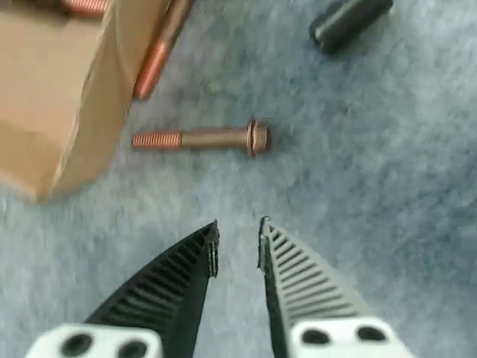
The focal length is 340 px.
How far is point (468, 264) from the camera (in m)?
0.177
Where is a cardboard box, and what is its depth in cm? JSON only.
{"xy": [82, 97], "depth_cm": 14.4}
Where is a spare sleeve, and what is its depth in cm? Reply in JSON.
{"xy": [350, 21], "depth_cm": 15.3}
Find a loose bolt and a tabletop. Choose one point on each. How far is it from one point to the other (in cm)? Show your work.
Loose bolt: pixel (201, 139), depth ≈ 18.2 cm
Tabletop: pixel (387, 186), depth ≈ 17.6 cm
Difference across the image ≈ 10.1 cm
Depth difference = 18.2 - 17.6 = 0.6 cm
Distance = √(difference across the image² + depth difference²) = √(10.1² + 0.6²) = 10.1 cm
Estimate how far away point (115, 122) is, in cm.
18.3
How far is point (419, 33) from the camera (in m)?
0.160
